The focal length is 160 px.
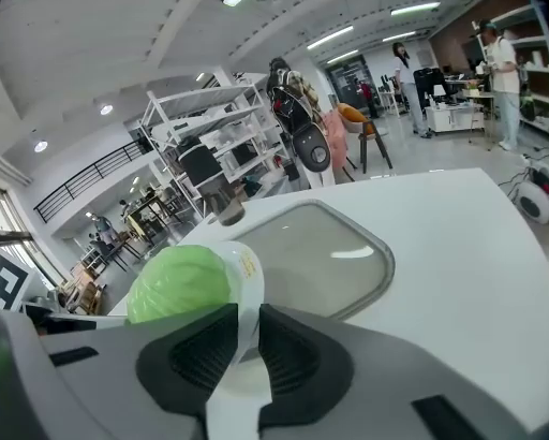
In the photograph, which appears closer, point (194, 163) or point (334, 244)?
point (334, 244)

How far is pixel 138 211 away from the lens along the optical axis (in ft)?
7.41

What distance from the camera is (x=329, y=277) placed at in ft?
0.60

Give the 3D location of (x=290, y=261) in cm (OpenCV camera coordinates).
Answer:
(2.3, 6.0, 23.2)

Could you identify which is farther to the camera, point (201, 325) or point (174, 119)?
point (174, 119)

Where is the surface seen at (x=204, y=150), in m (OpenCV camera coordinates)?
(-0.168, -0.172, 0.357)

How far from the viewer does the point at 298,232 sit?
0.926 feet

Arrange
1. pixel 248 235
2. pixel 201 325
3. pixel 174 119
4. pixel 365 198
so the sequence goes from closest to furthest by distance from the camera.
pixel 201 325 → pixel 365 198 → pixel 248 235 → pixel 174 119

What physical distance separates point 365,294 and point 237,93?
11.300 ft

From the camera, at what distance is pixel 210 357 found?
67 mm

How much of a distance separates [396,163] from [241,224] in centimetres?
232.9

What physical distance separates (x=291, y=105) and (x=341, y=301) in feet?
5.00

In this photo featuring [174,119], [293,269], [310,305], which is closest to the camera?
[310,305]

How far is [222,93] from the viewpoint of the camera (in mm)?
2122

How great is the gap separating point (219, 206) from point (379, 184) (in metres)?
0.37

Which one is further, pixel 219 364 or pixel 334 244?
pixel 334 244

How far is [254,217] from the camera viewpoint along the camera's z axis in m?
0.41

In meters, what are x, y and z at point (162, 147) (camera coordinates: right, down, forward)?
(-1.418, -0.961, 1.696)

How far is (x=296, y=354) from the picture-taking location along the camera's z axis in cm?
6.6

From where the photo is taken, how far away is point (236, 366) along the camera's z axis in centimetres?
13.1

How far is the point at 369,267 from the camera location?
0.17 m

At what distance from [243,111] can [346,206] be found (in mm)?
2661

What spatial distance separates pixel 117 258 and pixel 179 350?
12.599 ft
